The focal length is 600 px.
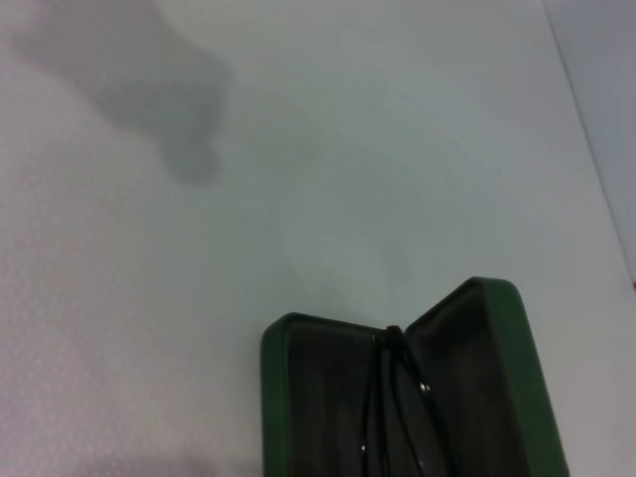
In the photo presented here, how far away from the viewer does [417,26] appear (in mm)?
442

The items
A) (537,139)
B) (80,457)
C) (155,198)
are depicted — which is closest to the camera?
(80,457)

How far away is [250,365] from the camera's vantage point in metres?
0.241

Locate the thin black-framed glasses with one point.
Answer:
(397, 407)

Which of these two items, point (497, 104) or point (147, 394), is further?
point (497, 104)

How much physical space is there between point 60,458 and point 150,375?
0.133ft

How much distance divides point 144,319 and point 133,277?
1.6 centimetres

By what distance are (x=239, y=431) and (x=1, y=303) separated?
0.308 ft

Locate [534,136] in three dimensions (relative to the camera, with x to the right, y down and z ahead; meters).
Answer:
(0.160, -0.079, 0.463)

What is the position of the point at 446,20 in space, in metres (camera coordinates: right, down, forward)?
(0.095, -0.171, 0.470)

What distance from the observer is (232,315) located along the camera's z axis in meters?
0.247

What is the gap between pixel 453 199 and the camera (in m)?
0.368

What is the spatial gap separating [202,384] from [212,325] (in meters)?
0.023

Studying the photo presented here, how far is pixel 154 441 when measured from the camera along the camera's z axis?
0.208m

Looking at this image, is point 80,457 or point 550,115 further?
point 550,115

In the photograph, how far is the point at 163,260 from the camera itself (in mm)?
238

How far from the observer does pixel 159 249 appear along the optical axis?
0.783 ft

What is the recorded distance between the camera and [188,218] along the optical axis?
253 mm
